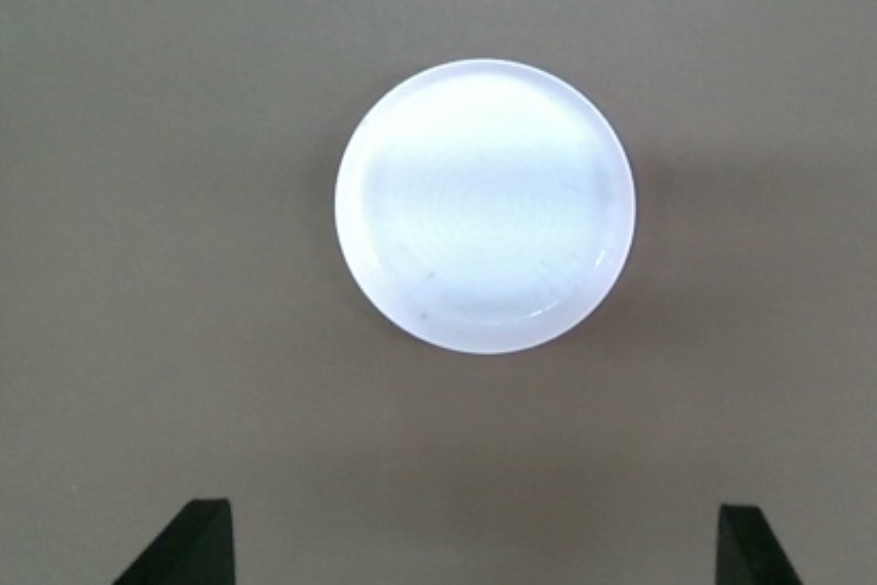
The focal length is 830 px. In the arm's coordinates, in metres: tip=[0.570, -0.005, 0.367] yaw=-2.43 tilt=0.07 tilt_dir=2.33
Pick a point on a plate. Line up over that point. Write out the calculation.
Plate: at (485, 188)
Where the gripper would land: (511, 208)
Offset right in the picture ≈ -0.017 m
Offset up in the picture ≈ 0.013 m
Picture right, in the arm's axes = (cos(yaw), sin(yaw)) = (cos(-2.43), sin(-2.43)) = (-0.757, -0.653)
Picture up, in the arm's axes = (-sin(yaw), cos(yaw)) = (0.653, -0.757)
Move = offset right × picture right + offset up × picture up = -0.017 × (-0.757, -0.653) + 0.013 × (0.653, -0.757) = (0.021, 0.001) m
Goal = tip + move = (0.570, -0.005) + (0.021, 0.001) = (0.591, -0.004) m
Length of the move = √(0.021² + 0.001²) = 0.021 m
Lined up before the move (within 0.02 m)? 0.021 ≥ 0.02, so no
